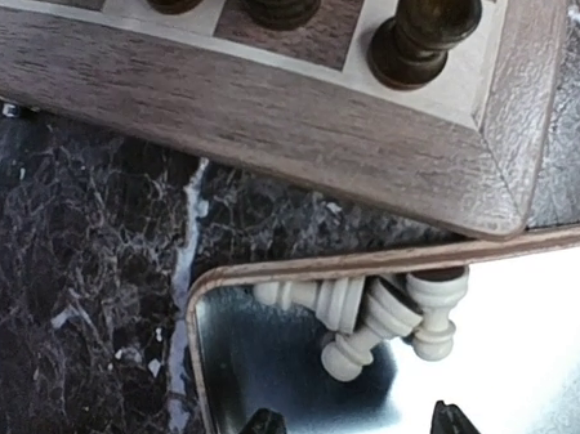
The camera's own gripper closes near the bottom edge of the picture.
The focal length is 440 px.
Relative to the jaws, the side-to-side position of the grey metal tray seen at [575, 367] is three inches right.
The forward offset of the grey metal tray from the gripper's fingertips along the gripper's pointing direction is one inch.
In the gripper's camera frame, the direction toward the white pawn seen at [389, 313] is up.
